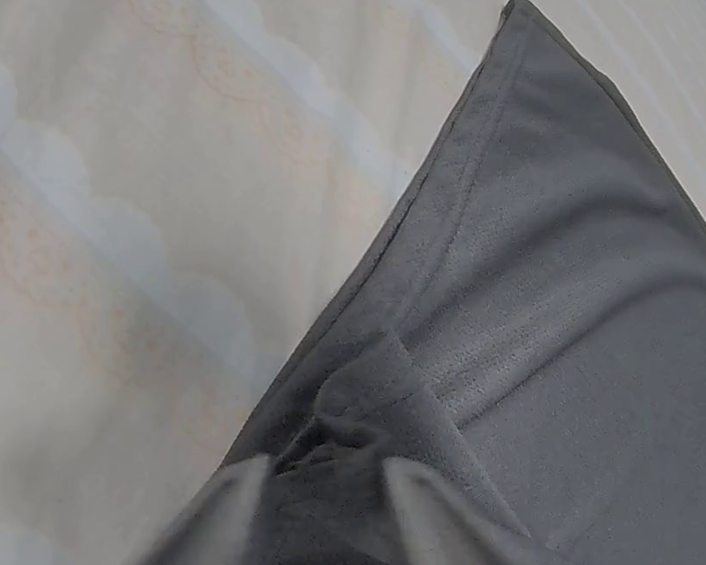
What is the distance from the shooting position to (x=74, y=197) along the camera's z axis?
0.099m

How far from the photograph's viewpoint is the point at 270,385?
118 mm

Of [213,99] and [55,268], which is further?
[213,99]

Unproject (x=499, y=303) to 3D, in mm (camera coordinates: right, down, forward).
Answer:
(52, 8, 156)

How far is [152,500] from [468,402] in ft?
0.320

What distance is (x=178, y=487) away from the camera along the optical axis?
0.103m

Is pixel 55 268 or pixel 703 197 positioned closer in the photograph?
pixel 55 268

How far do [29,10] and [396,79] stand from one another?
0.126m

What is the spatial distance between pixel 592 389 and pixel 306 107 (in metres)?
0.159

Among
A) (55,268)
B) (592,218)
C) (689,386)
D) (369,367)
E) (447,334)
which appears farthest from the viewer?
(689,386)

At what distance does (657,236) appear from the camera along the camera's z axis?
23.0 centimetres

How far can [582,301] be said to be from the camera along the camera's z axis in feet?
0.594

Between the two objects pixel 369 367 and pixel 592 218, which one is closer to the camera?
pixel 369 367

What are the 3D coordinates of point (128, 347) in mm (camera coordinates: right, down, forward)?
(-55, 17, 102)

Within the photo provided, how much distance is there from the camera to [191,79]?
0.390 feet

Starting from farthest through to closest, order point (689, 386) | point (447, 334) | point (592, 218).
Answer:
point (689, 386)
point (592, 218)
point (447, 334)

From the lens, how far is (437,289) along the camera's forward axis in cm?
14.5

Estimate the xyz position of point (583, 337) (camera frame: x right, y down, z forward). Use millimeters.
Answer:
(96, 24, 177)

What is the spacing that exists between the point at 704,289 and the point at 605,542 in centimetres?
18.5

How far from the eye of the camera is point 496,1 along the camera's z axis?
0.202 m

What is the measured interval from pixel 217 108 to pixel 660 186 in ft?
0.847

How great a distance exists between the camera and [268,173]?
12.7cm

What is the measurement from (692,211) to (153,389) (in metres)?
0.335
